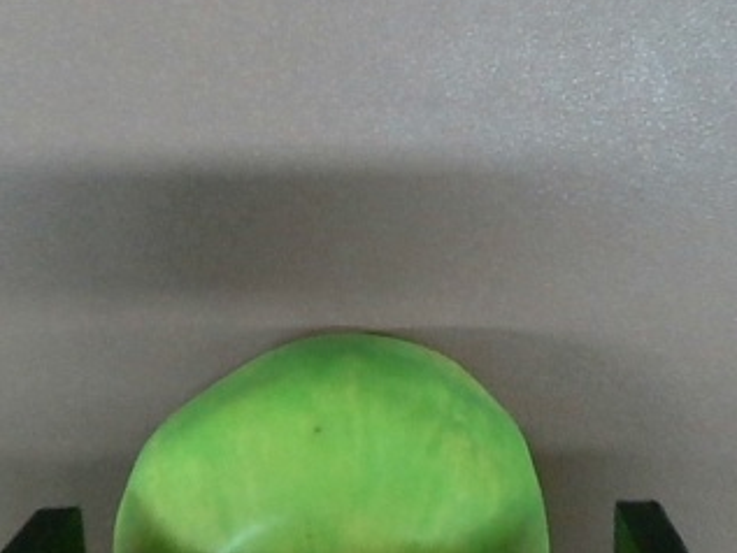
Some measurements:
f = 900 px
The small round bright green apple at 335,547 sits 0.142 m from the camera.
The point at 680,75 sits 0.184 m from the camera.
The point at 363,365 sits 0.167 m from the camera.
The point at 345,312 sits 0.200 m from the camera.
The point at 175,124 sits 0.197 m from the camera.
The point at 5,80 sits 0.200 m from the camera.
